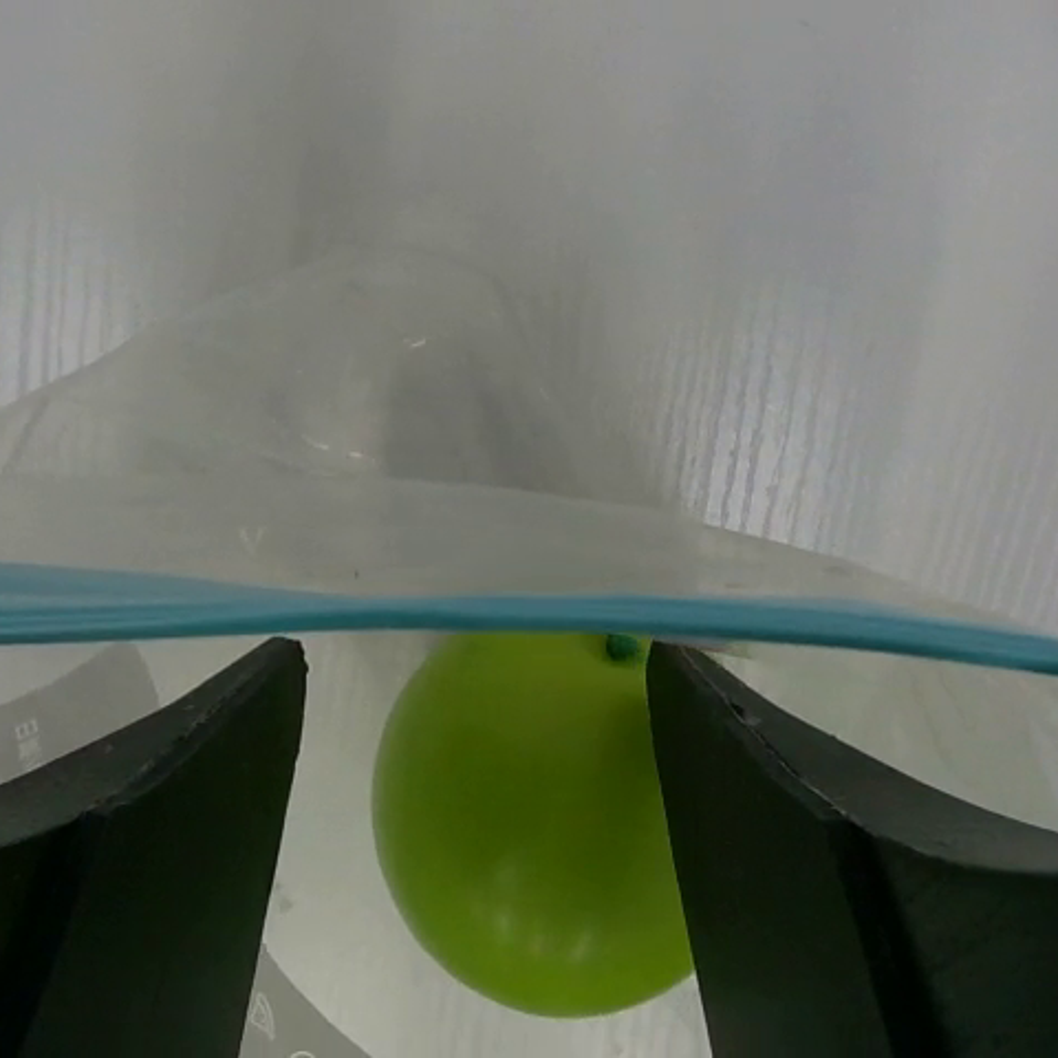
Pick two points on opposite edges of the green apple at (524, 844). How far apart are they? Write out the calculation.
Physical size ≈ 6.2 cm
Edge pixels: (493, 633), (550, 1014)
Apparent size = √((550 − 493)² + (1014 − 633)²) = 385 px
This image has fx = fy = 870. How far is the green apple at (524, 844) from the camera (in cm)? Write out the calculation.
Depth = focal length × physical size ÷ apparent size = 870 × 6.2 ÷ 385 = 14.0 cm
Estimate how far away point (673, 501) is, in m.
0.210
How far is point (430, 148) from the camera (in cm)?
19.5
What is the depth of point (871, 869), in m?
0.066
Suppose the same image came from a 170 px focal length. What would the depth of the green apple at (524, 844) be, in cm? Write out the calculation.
Depth = focal length × physical size ÷ apparent size = 170 × 6.2 ÷ 385 = 2.7 cm
